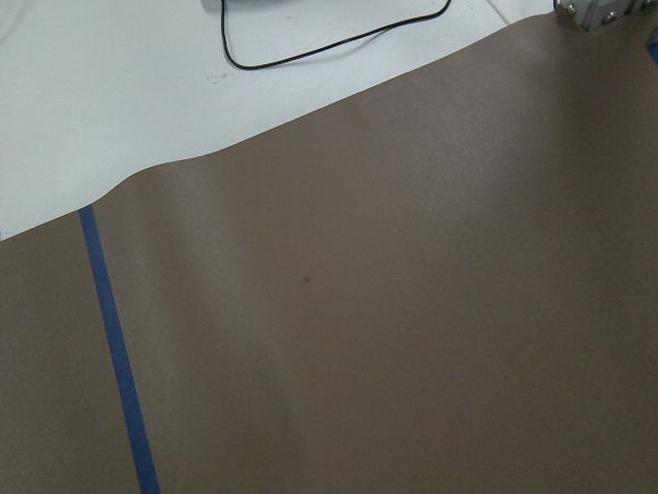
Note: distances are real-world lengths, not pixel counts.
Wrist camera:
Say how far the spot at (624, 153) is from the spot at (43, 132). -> I'd say 52.8 centimetres.
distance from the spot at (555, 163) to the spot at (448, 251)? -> Roughly 9.2 centimetres.
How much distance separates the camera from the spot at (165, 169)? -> Close to 34.9 centimetres.
